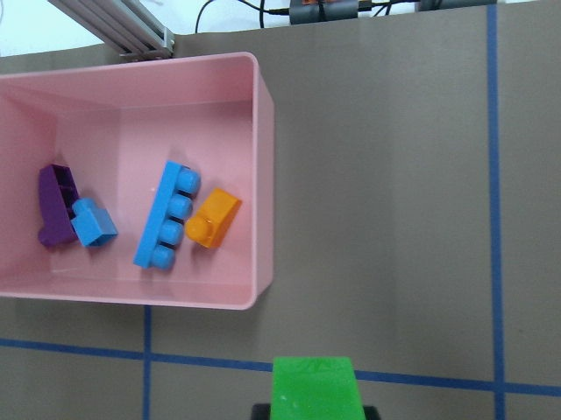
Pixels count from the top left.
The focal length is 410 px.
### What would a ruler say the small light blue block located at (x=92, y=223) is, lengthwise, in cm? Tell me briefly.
Best guess, 6.2 cm.

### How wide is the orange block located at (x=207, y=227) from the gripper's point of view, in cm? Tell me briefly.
My estimate is 4.0 cm.

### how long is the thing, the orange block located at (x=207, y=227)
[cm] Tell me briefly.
Best guess, 6.5 cm.

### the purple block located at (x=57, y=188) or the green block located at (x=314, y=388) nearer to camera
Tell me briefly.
That's the green block.

